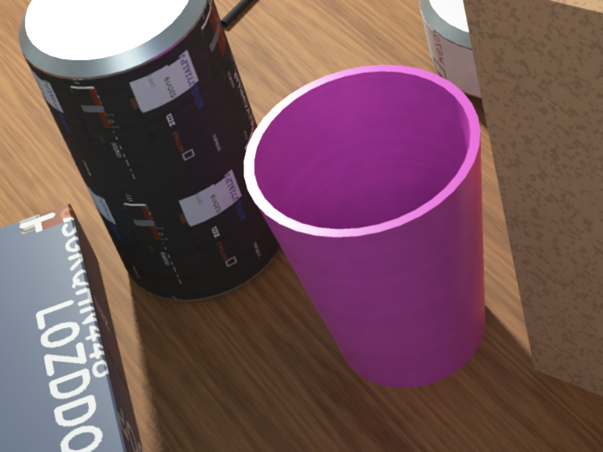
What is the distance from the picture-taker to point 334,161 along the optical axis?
0.515m

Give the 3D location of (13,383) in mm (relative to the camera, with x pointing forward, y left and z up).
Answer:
(518, 98, -54)

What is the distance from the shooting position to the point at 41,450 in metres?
0.495

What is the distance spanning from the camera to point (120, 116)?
0.497 metres

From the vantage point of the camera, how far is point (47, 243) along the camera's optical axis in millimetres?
560

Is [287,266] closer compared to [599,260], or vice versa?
[599,260]

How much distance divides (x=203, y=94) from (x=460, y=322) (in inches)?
4.49

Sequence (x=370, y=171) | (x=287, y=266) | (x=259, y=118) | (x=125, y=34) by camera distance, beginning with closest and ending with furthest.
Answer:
1. (x=125, y=34)
2. (x=370, y=171)
3. (x=287, y=266)
4. (x=259, y=118)

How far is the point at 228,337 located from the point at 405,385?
7.3 centimetres

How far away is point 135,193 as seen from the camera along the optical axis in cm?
52.4

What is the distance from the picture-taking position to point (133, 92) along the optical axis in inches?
19.28

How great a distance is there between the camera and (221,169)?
0.527 m

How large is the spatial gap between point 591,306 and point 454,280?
0.145 ft

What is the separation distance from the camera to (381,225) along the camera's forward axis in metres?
0.448

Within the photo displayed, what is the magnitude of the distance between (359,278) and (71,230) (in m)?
0.141

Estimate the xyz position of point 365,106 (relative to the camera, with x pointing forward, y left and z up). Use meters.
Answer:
(0.505, -0.021, 0.040)

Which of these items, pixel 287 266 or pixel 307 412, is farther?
pixel 287 266
